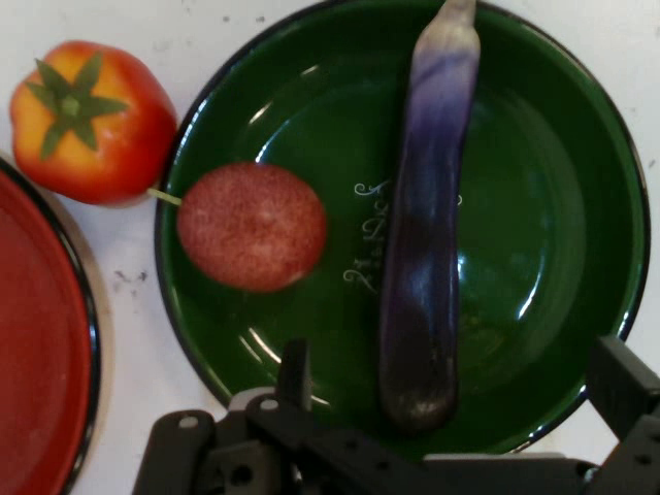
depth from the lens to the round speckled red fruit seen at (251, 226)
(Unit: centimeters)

26.4 centimeters

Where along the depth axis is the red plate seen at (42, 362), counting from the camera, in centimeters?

32.5 centimeters

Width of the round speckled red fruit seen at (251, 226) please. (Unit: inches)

2.6 inches

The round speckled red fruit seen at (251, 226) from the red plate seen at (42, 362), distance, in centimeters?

14.7 centimeters

